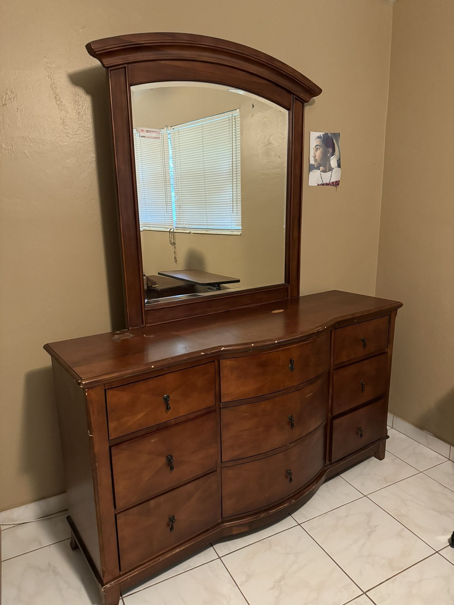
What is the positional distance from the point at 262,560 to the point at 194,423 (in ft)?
2.06

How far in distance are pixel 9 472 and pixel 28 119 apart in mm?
1383

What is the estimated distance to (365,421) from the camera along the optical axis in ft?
6.74

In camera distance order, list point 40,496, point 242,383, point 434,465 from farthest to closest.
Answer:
point 434,465 > point 40,496 > point 242,383

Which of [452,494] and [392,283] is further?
[392,283]

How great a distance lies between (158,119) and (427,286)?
1.63m

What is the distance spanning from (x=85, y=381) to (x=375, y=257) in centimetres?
196

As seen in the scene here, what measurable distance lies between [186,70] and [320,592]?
77.9 inches

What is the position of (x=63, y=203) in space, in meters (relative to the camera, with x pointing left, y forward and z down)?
(0.63, 1.61, -0.38)

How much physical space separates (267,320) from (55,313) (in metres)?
0.86

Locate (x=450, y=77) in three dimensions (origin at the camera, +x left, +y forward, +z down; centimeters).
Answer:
(-109, 203, -110)

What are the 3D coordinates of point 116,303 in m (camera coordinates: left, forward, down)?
(0.47, 1.78, 0.00)

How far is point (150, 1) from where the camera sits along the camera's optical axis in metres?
1.62

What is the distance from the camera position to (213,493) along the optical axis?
1536 mm

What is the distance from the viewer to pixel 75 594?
4.75 ft

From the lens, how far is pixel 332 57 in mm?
2119

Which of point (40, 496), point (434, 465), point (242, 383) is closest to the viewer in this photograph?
point (242, 383)

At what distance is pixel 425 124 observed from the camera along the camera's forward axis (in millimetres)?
2172

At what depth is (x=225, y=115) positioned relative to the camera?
5.83 feet

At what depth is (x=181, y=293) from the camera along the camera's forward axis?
69.4 inches

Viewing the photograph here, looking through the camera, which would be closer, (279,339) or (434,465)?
(279,339)

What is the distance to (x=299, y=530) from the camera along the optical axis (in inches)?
67.8
